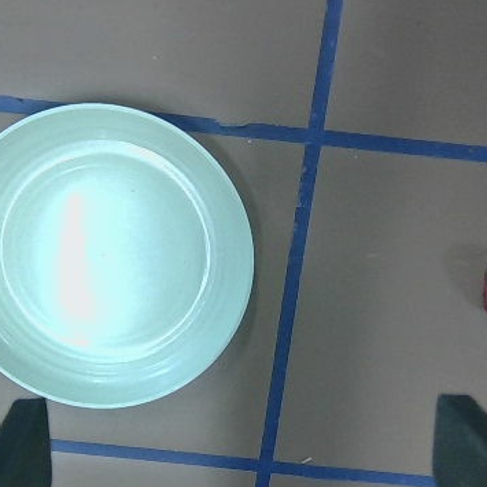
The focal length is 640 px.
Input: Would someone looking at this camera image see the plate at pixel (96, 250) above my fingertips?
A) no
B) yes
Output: B) yes
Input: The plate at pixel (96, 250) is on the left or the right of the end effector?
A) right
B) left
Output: B) left
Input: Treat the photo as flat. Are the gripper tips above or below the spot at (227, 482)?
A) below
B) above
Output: B) above
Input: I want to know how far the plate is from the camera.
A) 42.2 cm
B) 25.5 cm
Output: A) 42.2 cm
